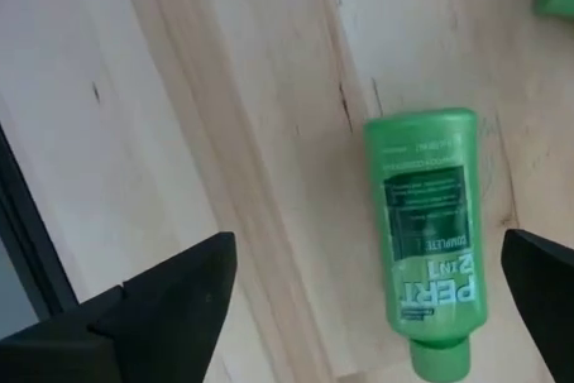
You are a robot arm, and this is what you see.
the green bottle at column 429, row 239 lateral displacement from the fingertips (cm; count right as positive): +1.8
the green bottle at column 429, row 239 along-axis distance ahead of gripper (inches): 0.9
